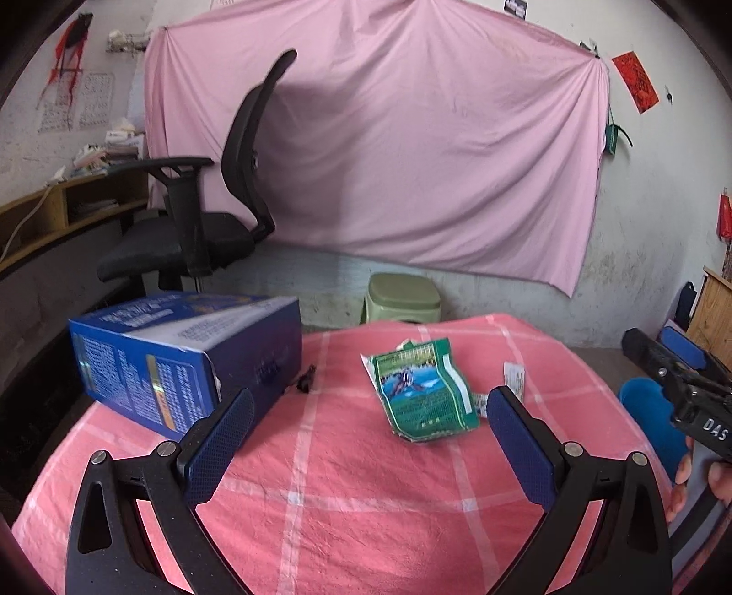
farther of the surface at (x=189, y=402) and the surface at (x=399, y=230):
The surface at (x=399, y=230).
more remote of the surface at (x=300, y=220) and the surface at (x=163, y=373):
The surface at (x=300, y=220).
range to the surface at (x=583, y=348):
47 inches.
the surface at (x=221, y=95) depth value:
27 inches.
